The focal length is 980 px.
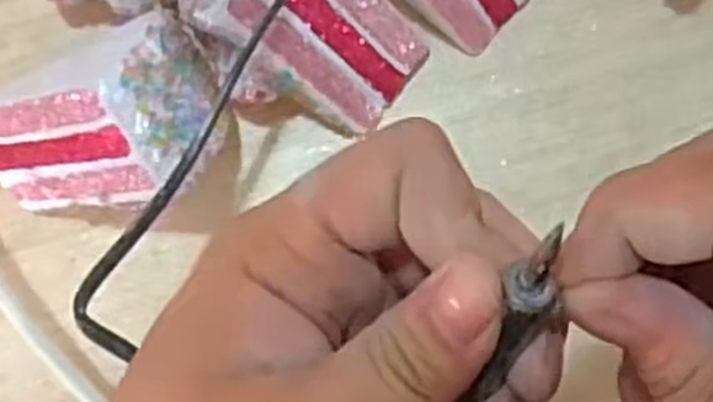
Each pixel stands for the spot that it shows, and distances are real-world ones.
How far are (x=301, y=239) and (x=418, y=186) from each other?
2.7 cm

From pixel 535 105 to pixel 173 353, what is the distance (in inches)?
9.54

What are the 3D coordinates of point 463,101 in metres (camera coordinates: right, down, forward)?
(0.045, -0.041, 0.406)

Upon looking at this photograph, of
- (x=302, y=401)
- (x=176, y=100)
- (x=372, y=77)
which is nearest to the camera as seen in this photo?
(x=302, y=401)

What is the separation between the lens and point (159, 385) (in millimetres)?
202

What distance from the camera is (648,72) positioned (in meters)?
0.410

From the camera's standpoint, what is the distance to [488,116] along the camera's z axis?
407 millimetres

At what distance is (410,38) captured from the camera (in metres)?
0.392

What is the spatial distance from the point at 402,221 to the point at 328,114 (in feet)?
0.620

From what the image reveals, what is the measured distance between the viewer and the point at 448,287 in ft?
0.644

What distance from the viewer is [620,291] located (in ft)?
0.627

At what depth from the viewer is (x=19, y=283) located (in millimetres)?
402

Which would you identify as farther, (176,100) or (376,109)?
(376,109)

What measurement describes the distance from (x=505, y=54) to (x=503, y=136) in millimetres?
34

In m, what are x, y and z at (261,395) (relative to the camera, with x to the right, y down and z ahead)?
(-0.018, 0.037, 0.193)

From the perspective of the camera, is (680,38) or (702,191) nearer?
(702,191)

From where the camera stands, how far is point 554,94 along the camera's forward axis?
409mm

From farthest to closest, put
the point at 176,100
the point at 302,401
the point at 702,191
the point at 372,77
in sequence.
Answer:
the point at 372,77, the point at 176,100, the point at 302,401, the point at 702,191

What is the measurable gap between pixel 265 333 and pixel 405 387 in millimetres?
30

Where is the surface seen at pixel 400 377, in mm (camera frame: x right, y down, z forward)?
(9, 35, 199)

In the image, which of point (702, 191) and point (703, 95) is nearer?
point (702, 191)

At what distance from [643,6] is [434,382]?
265 mm

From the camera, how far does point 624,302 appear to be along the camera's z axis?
190mm
